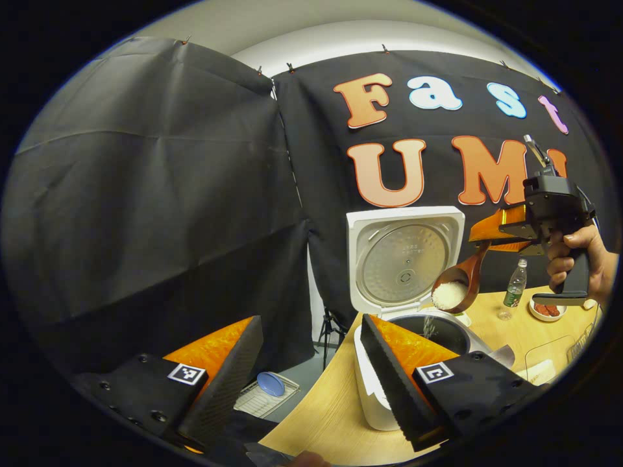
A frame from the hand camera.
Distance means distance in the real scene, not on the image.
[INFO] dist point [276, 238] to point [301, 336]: 73 cm.
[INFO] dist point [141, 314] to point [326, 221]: 88 cm.
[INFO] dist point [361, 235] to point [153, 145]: 54 cm.
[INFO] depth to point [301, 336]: 109 cm.
